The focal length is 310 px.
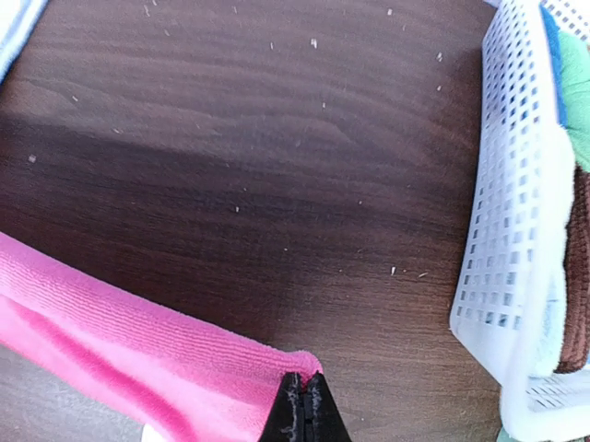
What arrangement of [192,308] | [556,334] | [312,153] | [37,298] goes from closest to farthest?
[37,298] → [556,334] → [192,308] → [312,153]

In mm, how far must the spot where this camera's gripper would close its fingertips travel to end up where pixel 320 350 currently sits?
95

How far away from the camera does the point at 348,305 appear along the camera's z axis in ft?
0.621

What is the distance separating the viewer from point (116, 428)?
5.97 inches

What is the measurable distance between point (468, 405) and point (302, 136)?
243 mm

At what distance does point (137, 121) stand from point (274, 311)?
0.495 feet

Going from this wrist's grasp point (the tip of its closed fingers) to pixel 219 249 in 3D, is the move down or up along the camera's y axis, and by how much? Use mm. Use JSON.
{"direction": "up", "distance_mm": 37}

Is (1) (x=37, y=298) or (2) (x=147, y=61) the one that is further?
(2) (x=147, y=61)

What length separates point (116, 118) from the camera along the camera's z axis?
17.8 centimetres

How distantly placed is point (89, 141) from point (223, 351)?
6.72 inches

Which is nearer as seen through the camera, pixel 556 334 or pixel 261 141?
pixel 556 334

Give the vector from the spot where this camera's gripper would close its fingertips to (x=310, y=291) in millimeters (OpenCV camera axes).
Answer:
(5, -11, 94)

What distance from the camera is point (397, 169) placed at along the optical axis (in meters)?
0.206

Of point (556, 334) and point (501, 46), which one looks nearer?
point (556, 334)

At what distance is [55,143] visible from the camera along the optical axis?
0.168m

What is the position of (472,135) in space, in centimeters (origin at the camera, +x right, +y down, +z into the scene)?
(14.0, -6.8, 22.1)

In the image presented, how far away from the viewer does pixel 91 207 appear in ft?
0.556

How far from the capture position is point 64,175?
0.168 meters

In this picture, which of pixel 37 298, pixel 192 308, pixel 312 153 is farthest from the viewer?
pixel 312 153

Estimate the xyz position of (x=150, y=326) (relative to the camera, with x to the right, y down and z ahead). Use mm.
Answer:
(-48, 34, 88)

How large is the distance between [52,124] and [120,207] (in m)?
0.090

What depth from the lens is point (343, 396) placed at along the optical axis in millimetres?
181

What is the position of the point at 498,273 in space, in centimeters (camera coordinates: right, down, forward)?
(10.6, 2.9, 14.2)

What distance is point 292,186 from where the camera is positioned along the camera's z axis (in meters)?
0.192

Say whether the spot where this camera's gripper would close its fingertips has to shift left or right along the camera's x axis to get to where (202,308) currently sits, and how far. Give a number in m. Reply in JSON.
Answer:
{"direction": "left", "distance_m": 0.059}

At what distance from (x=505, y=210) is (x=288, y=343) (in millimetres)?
151

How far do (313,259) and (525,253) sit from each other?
12.0 centimetres
